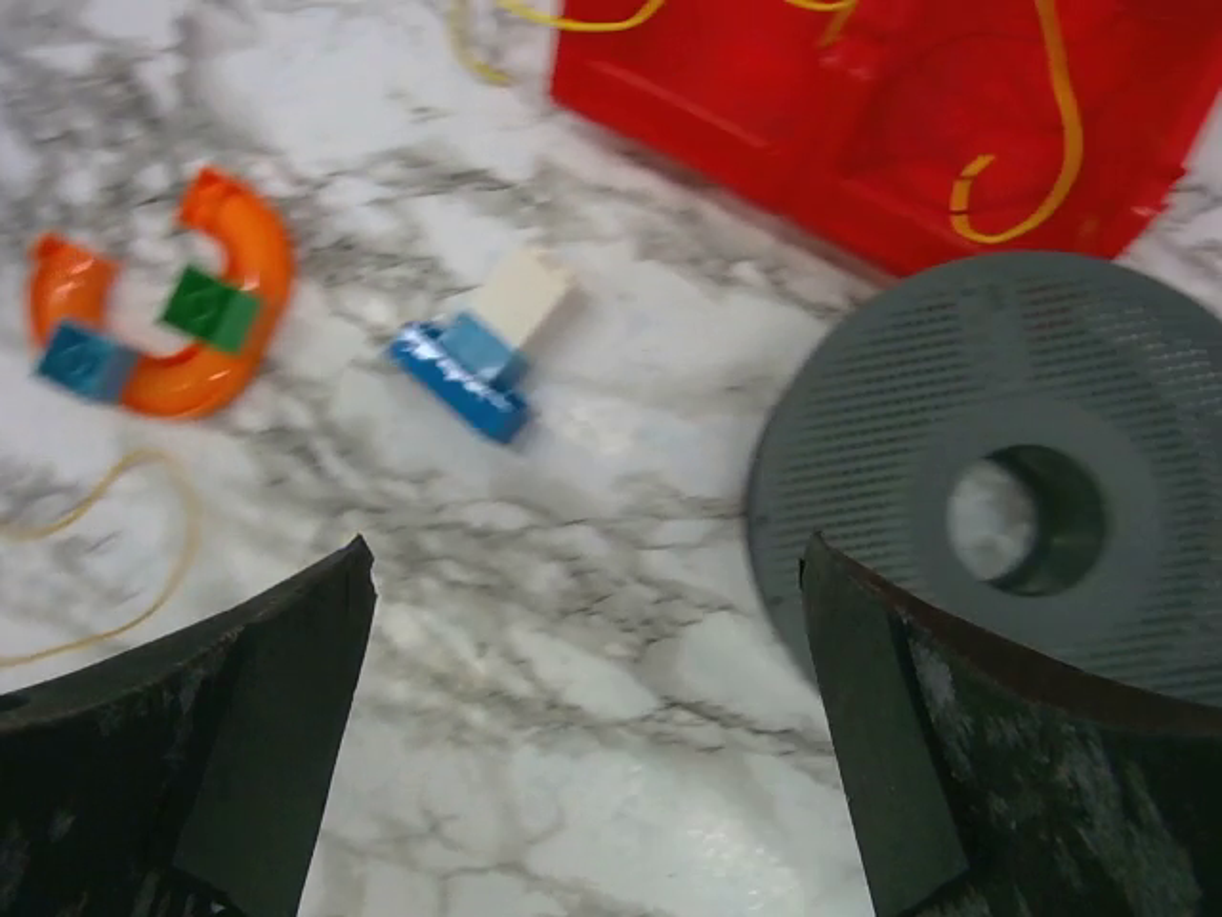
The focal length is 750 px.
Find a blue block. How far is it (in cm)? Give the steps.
Pixel: (83, 362)
Edge pixels: (74, 390), (102, 334)
Size in pixels = sqrt((102 - 74)^2 + (390 - 334)^2) = 63 px
Physical size ≈ 3.0 cm
Distance = focal length * physical size / size in pixels = 750 * 3.0 / 63 = 35.7 cm
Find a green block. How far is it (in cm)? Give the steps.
Pixel: (205, 306)
Edge pixels: (198, 337), (225, 282)
Size in pixels = sqrt((225 - 198)^2 + (337 - 282)^2) = 61 px
Physical size ≈ 2.8 cm
Distance = focal length * physical size / size in pixels = 750 * 2.8 / 61 = 34.4 cm
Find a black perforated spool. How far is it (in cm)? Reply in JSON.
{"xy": [1062, 363], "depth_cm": 27.0}
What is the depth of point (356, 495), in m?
0.37
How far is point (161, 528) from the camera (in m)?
0.38
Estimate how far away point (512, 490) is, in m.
0.36
